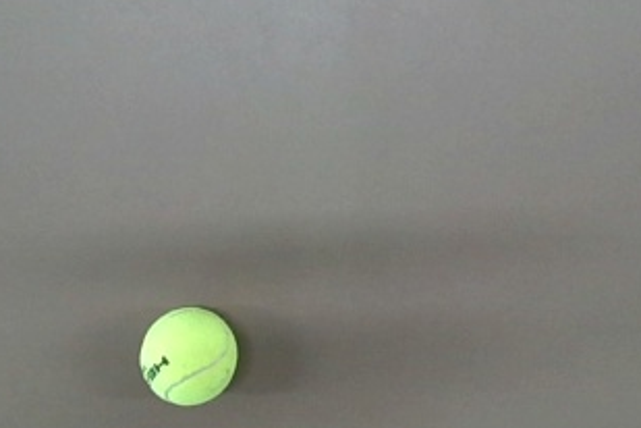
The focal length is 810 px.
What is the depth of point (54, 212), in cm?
57.9
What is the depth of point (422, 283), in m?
0.59
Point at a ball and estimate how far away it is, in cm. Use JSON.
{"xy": [189, 360], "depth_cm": 53.5}
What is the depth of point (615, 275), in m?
0.59
